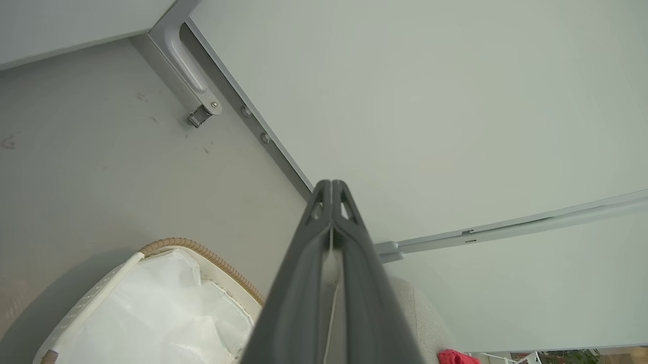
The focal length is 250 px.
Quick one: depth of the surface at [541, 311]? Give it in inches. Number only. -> 38.9
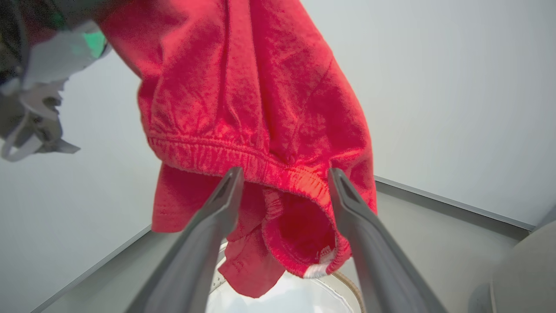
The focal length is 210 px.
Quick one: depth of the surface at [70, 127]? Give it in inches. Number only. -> 15.4
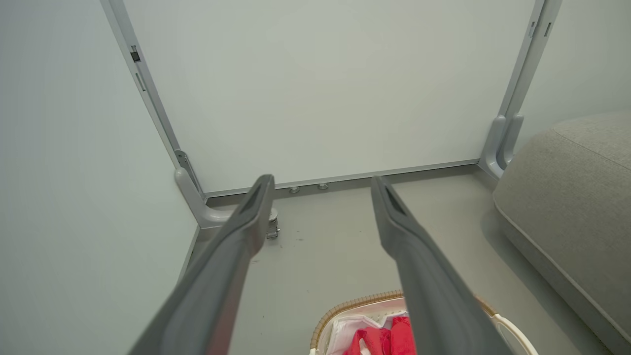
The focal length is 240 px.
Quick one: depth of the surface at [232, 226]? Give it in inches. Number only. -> 3.1
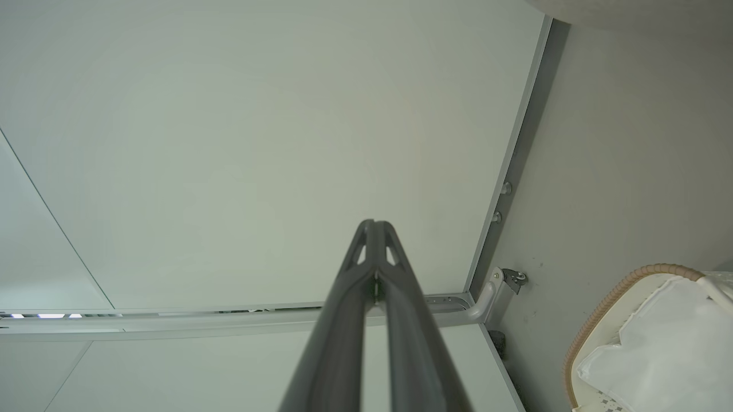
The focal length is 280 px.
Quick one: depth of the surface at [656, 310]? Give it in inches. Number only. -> 13.4
